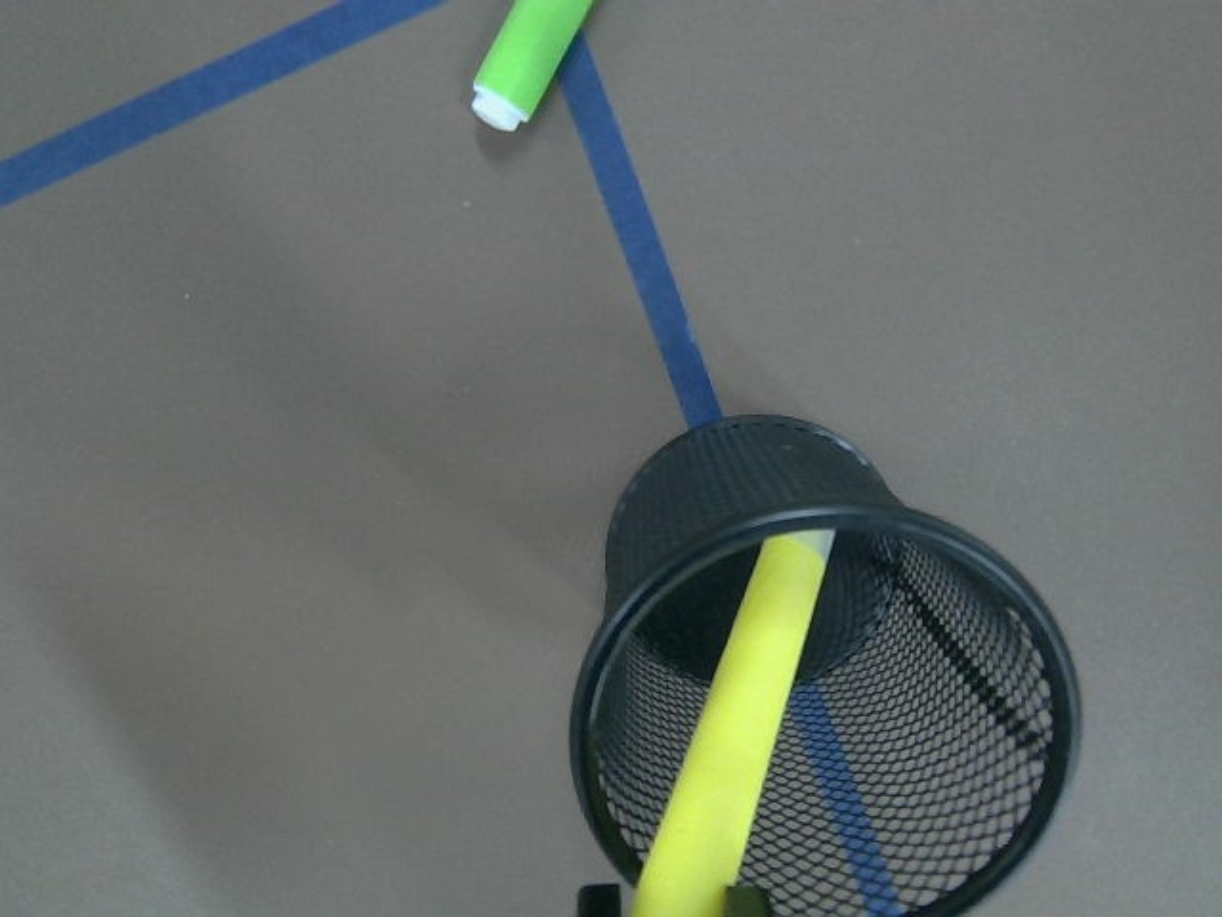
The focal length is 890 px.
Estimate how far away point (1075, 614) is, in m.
0.252
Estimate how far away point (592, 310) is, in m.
0.233
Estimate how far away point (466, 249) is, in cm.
23.0
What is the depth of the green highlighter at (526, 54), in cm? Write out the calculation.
Physical span ≈ 1.5 cm
Edge pixels: (497, 39), (554, 70)
Span in pixels = √((554 - 497)² + (70 - 39)²) = 65 px
Depth = focal length × physical span / span in pixels = 890 × 1.5 / 65 = 20.5 cm
